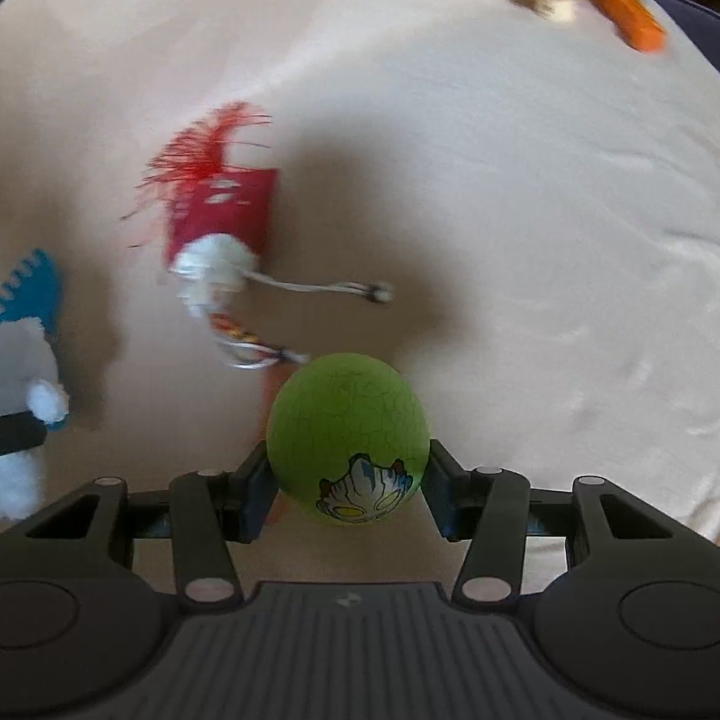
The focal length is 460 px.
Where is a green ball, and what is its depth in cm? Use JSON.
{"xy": [346, 429], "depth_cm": 10.4}
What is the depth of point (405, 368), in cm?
24.3
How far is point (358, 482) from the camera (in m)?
0.103
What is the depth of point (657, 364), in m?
0.200
